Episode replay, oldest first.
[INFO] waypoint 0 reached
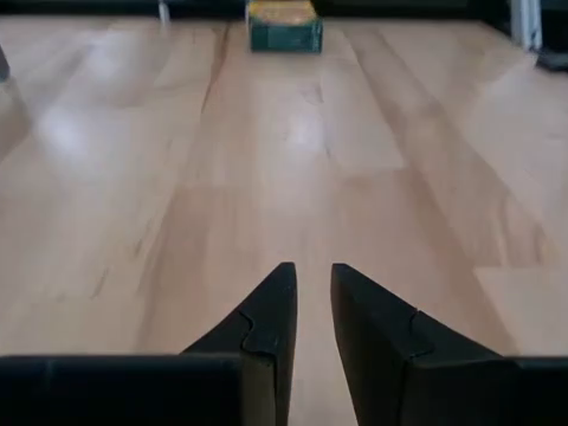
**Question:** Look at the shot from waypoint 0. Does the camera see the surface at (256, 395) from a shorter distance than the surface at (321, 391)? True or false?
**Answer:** true

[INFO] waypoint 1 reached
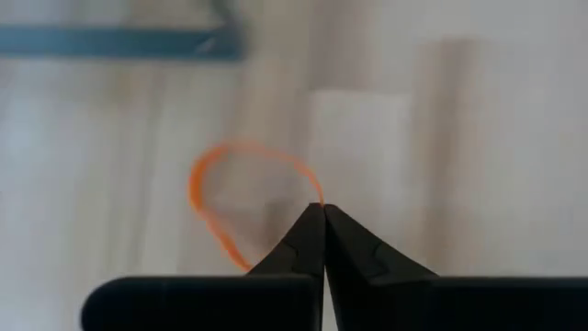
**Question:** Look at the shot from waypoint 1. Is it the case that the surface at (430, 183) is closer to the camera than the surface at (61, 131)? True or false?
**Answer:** true

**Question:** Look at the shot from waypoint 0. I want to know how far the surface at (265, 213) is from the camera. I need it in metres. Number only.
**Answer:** 0.195

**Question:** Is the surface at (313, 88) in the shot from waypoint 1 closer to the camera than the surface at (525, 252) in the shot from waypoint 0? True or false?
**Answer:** true

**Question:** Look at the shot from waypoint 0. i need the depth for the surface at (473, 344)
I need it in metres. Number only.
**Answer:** 0.061

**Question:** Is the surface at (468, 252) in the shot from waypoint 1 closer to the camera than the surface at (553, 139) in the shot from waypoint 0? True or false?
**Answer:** true

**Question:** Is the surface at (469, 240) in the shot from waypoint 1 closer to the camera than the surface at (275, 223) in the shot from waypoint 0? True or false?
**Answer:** true

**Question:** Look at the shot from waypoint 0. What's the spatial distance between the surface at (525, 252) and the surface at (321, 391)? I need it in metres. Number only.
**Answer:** 0.120

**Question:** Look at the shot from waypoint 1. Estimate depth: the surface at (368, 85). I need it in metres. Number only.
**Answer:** 0.127

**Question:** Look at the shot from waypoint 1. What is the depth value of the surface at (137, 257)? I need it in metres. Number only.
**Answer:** 0.138

